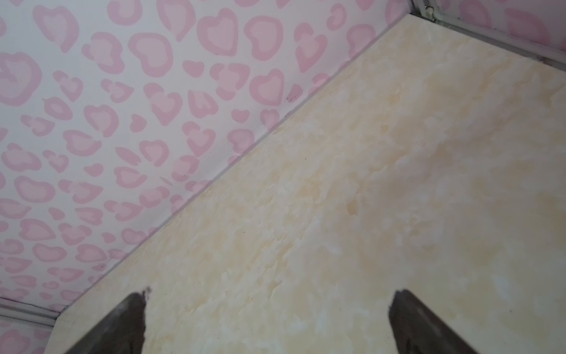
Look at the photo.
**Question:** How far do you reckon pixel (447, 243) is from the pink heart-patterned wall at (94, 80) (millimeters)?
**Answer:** Roughly 557 mm

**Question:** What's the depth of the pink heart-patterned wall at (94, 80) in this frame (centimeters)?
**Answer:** Roughly 43.5 cm

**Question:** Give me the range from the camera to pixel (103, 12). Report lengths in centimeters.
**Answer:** Roughly 37.9 cm

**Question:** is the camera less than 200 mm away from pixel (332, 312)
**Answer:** No

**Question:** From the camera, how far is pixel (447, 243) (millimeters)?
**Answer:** Roughly 263 mm

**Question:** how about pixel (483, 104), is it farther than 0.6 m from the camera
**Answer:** No

